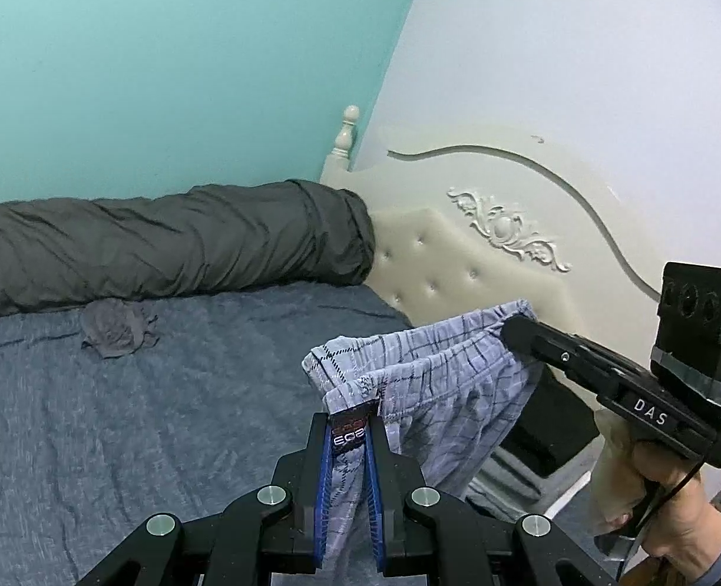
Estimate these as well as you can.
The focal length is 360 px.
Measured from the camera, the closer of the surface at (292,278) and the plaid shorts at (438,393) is the plaid shorts at (438,393).
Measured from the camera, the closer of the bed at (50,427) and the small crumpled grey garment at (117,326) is the bed.
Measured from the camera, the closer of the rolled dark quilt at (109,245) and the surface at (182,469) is the surface at (182,469).
